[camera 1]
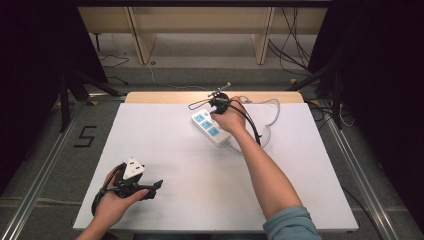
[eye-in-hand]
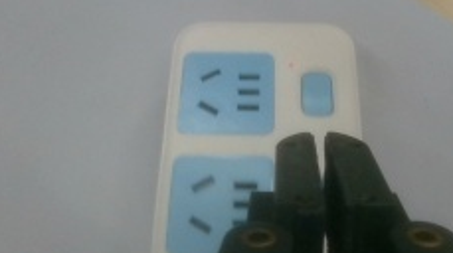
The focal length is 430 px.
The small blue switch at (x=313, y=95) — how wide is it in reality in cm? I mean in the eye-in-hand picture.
1.2 cm
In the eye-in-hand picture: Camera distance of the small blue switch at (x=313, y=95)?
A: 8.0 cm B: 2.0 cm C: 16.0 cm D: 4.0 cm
C
